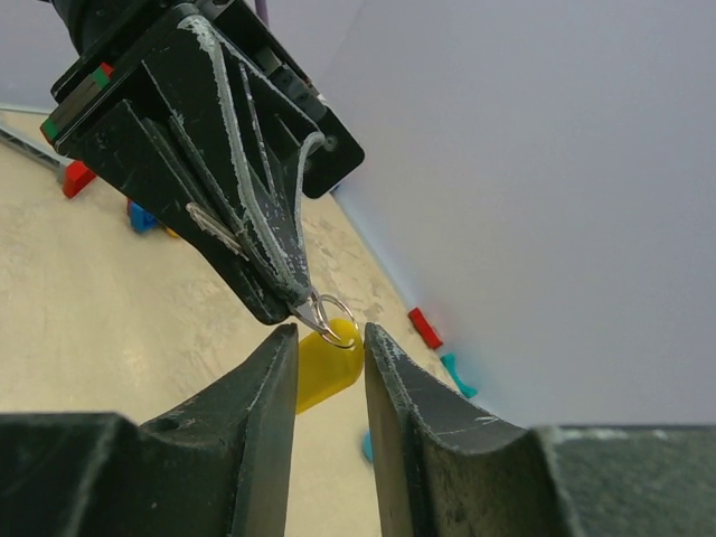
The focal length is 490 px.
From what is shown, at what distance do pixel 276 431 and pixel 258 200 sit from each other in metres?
0.067

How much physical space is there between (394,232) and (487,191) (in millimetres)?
186

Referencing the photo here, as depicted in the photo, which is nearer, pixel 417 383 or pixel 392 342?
pixel 417 383

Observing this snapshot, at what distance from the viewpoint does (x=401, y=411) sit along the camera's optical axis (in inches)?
3.20

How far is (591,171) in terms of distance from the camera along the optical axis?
62.7cm

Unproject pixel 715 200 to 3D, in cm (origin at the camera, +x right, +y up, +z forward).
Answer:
(39.0, 7.4, 54.5)

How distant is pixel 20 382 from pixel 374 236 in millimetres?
593

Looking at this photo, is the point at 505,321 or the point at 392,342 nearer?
the point at 392,342

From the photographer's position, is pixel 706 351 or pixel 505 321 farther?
pixel 505 321

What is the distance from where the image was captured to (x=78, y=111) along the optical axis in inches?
5.59

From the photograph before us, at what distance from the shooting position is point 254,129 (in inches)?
5.97

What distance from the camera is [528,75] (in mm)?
670

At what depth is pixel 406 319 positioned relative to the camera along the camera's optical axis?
794 mm

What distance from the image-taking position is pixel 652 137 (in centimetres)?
57.8

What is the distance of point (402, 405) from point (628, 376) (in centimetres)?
64.0

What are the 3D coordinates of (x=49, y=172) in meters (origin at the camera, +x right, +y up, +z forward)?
(-0.384, 0.119, 0.585)

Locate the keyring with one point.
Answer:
[336, 319]

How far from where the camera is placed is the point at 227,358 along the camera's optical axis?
55.8 cm
